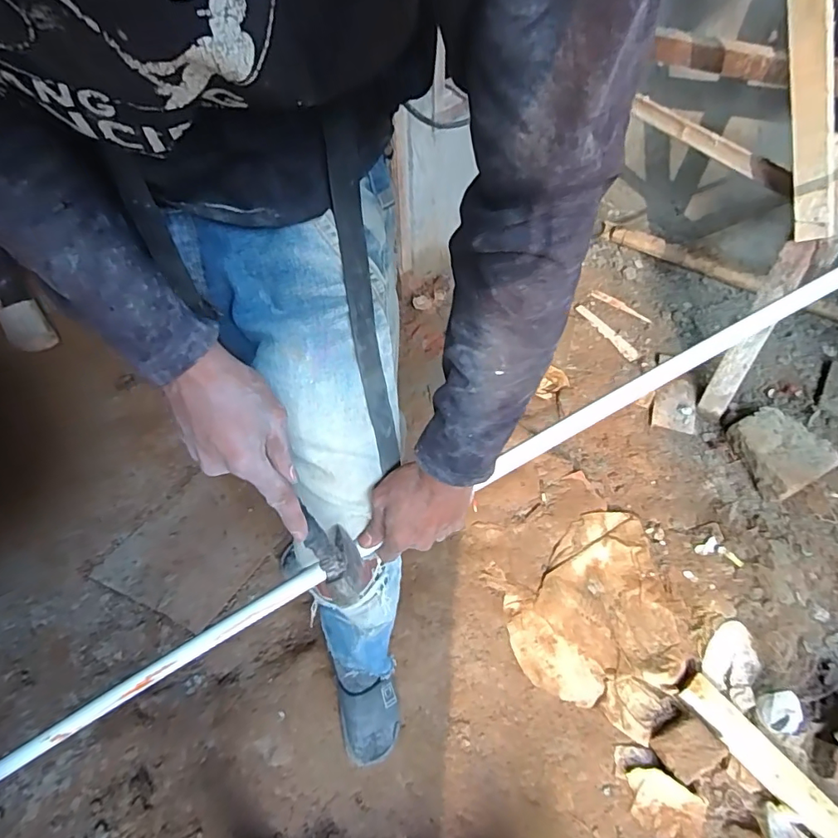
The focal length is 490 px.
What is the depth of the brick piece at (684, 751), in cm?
89.0
